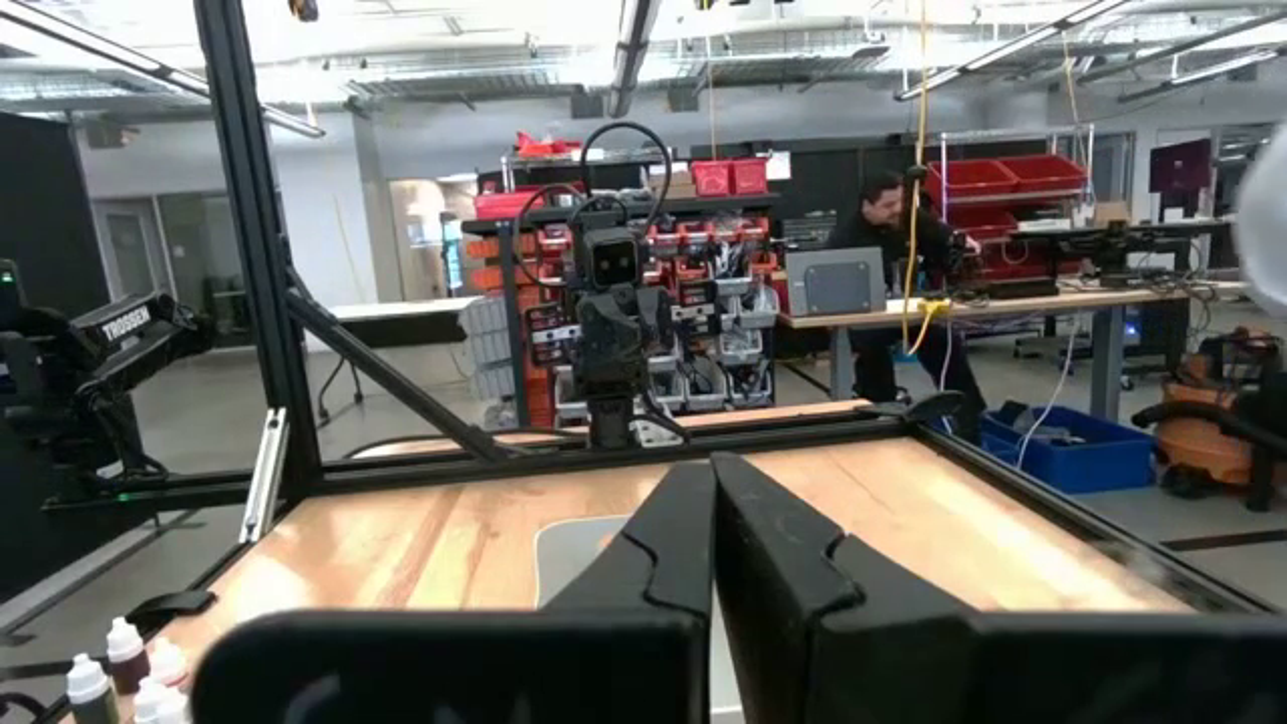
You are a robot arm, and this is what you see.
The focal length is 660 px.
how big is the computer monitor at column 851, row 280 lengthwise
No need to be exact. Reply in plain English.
around 331 mm
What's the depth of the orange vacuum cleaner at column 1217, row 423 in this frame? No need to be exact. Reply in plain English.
I'd say 2282 mm.
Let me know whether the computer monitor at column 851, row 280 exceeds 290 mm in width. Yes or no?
No
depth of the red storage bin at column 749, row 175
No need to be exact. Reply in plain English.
It's about 2349 mm away.
